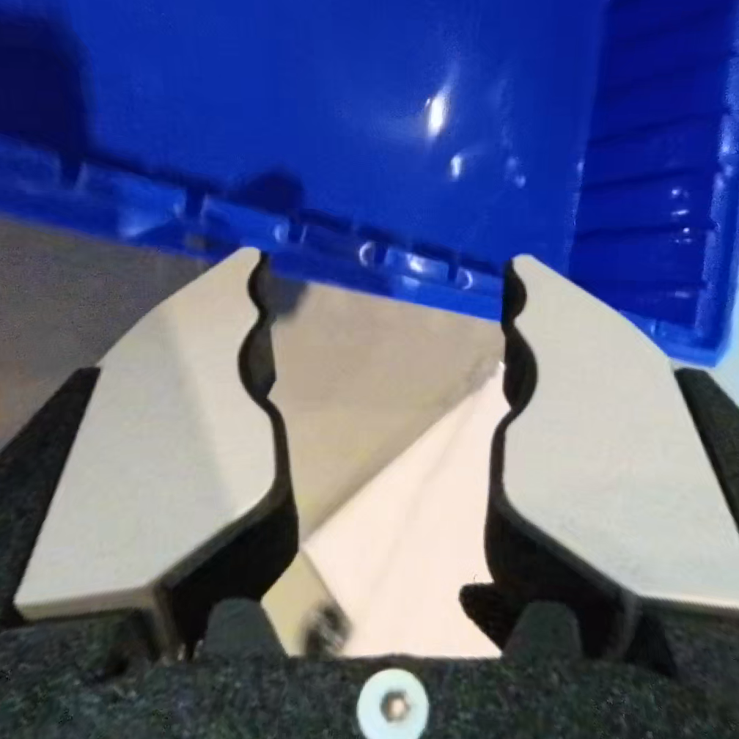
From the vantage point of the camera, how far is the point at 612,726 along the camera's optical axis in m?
0.050

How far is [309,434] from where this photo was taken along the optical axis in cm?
30.0

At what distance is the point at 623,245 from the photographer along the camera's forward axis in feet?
1.103

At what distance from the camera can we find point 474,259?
0.331 m

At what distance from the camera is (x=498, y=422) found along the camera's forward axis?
0.360 metres

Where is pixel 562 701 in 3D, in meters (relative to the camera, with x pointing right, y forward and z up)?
(0.016, 0.052, -0.027)

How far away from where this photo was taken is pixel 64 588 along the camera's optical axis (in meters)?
0.066

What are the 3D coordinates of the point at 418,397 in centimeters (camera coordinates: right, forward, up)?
(2.8, 32.9, -1.3)

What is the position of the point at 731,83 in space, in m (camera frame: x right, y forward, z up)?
(0.192, 0.288, 0.152)

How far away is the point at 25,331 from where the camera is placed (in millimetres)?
234

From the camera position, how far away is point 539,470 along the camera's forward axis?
2.96 inches

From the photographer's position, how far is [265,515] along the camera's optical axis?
0.072 meters
